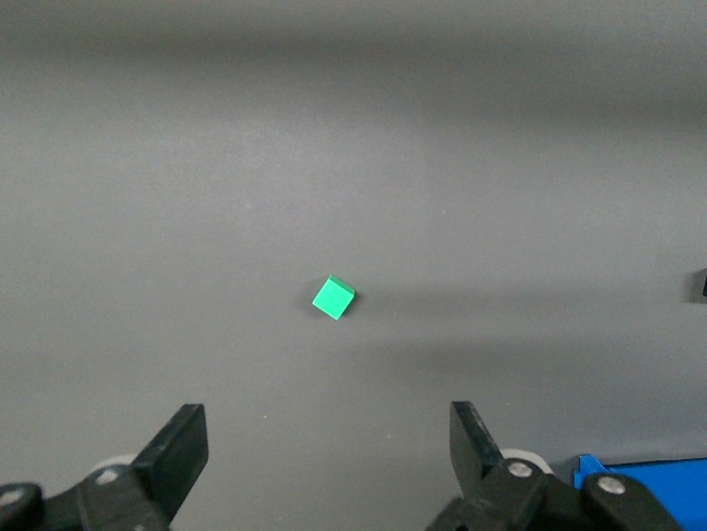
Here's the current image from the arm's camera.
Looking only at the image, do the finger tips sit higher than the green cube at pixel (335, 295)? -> No.
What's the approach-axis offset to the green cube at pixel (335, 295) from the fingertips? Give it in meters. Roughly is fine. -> Something like 0.34 m.
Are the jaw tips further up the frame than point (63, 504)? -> Yes.
